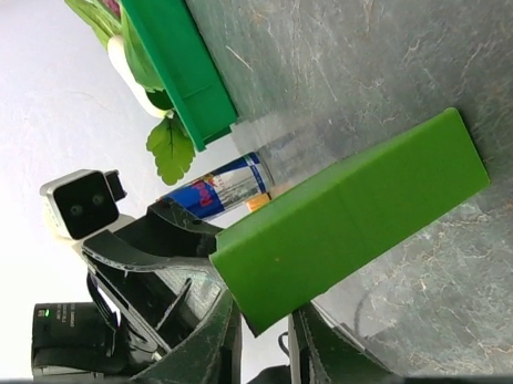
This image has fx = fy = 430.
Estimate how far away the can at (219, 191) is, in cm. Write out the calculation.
Real size ≈ 4.6 cm
Edges: (211, 173), (228, 209)
Size in the image = √((228 - 211)² + (209 - 173)²) = 40 px
Distance from the camera = focal length · real size / size in the image = 430 · 4.6 / 40 = 49.4 cm
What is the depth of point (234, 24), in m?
0.318
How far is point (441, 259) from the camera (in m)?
0.180
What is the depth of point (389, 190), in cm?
12.1
